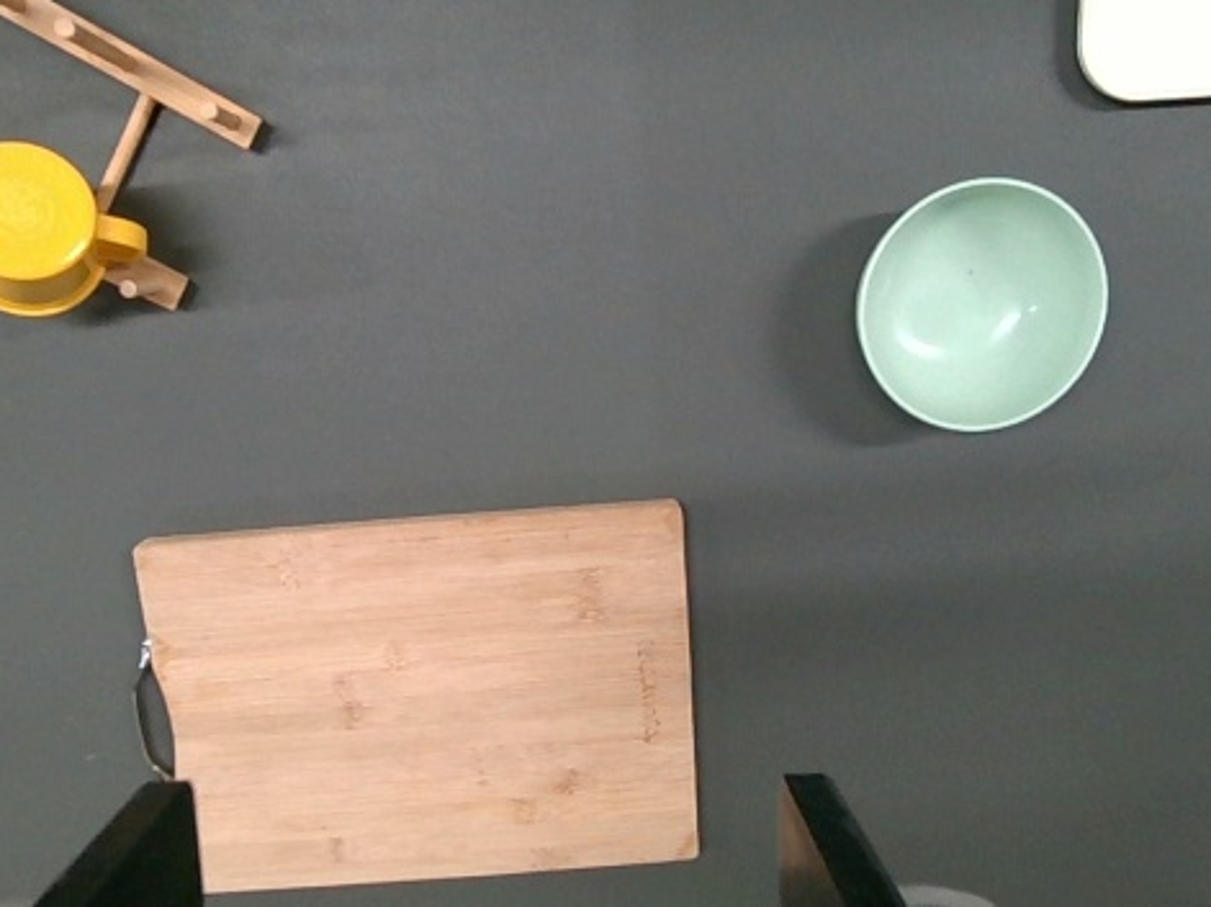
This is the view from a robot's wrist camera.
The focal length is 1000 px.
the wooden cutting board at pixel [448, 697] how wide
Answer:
32.4 cm
